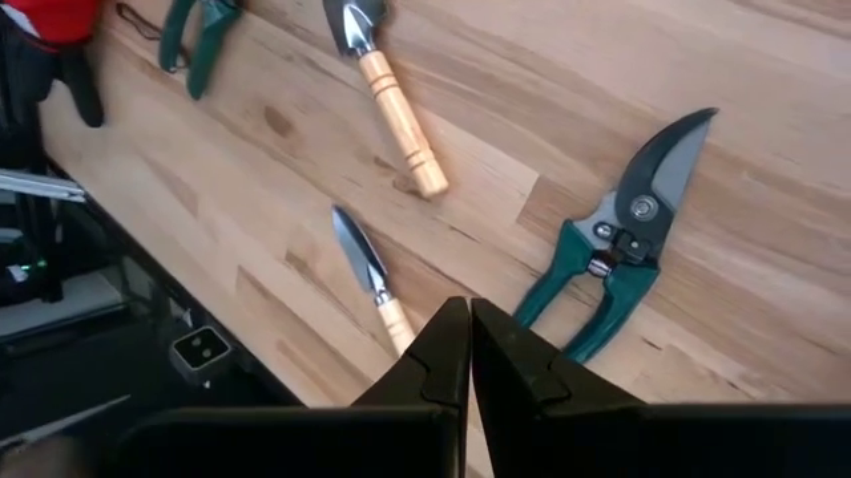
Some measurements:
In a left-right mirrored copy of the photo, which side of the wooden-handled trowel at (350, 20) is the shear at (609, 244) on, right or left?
left

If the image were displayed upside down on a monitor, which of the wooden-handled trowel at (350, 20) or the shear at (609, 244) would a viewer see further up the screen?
the shear

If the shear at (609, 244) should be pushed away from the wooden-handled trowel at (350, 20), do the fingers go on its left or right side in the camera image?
left

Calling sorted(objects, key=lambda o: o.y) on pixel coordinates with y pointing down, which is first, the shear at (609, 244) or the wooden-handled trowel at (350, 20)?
the wooden-handled trowel

